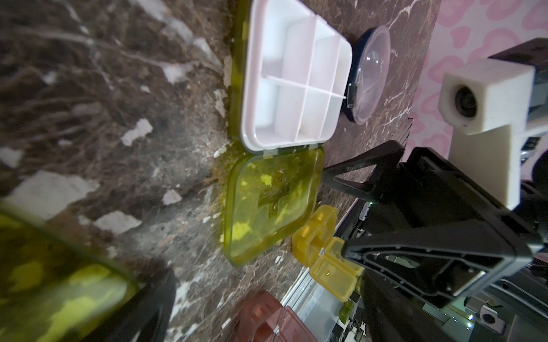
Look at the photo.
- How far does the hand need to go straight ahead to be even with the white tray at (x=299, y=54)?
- 0.050 metres
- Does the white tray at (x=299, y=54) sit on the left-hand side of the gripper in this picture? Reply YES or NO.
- NO
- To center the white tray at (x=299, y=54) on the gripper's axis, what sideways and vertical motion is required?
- 0.017 metres right, 0.094 metres up
